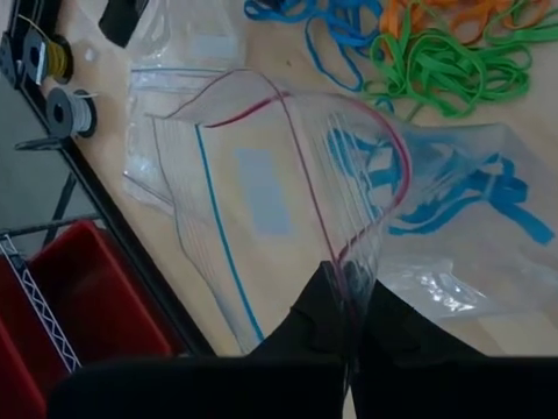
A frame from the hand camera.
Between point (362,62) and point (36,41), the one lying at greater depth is point (36,41).
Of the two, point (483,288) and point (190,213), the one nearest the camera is point (483,288).
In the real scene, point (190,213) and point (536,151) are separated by 364 millimeters, point to point.
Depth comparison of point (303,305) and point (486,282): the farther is point (486,282).
